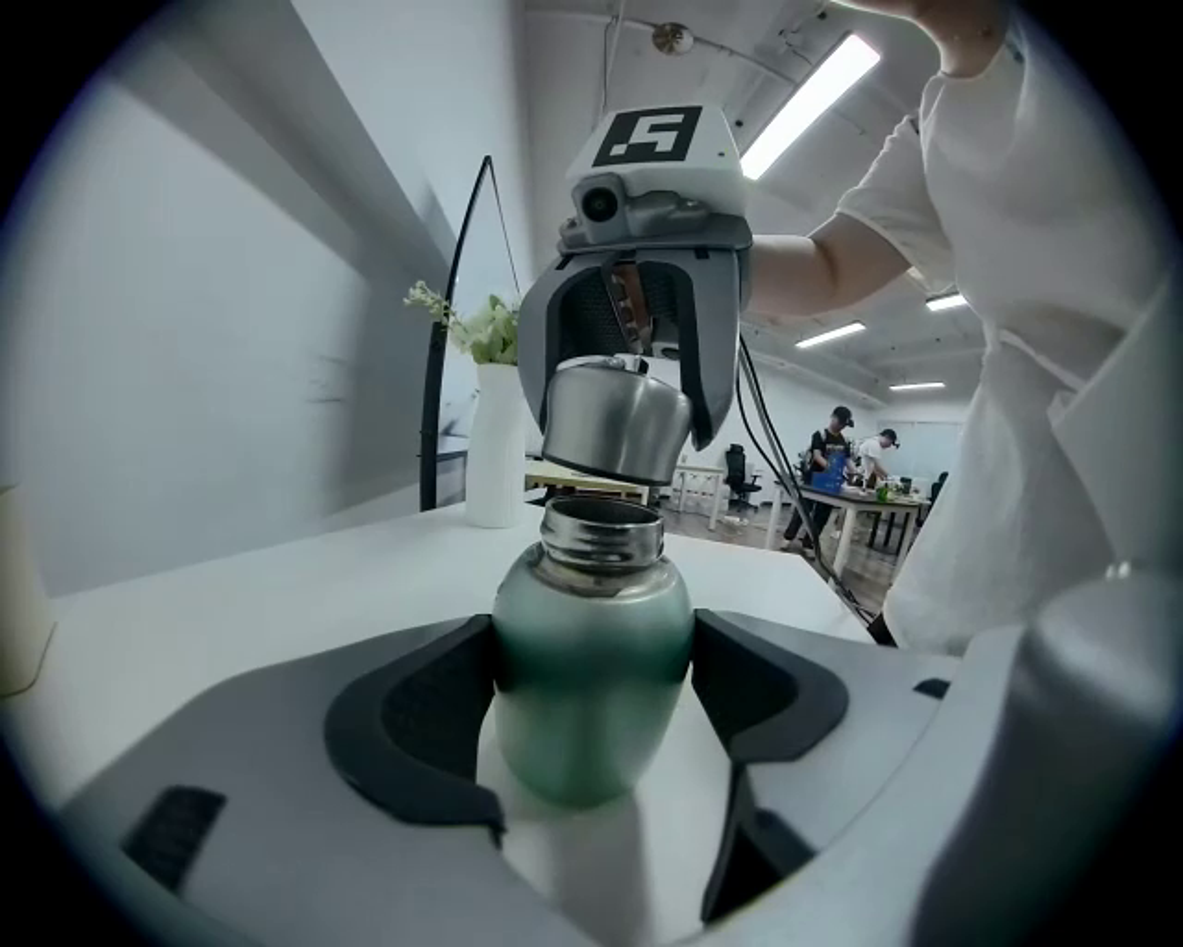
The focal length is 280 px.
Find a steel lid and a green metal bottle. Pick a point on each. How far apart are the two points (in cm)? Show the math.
Steel lid: at (609, 420), depth ≈ 7.6 cm
Green metal bottle: at (594, 666), depth ≈ 7.5 cm
Offset in the image plane ≈ 7.4 cm
Depth offset = 7.6 - 7.5 = 0.1 cm
Distance = √(offset in the image plane² + depth offset²) = √(7.4² + 0.1²) = 7.4 cm
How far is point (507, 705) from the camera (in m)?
0.087
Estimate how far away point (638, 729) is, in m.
0.079
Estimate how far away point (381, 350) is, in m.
0.767
